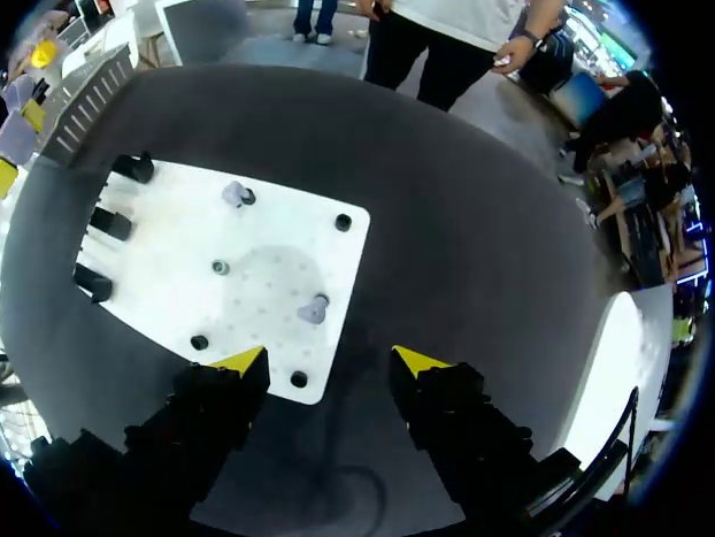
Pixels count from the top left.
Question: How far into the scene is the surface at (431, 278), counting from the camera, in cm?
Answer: 19cm

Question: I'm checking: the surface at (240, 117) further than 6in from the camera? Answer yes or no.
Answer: yes

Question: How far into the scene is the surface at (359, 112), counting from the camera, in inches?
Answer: 9in

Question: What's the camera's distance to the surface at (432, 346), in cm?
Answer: 19cm

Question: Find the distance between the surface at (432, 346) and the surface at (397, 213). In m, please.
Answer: 0.11m

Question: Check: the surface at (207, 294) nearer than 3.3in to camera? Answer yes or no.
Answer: no

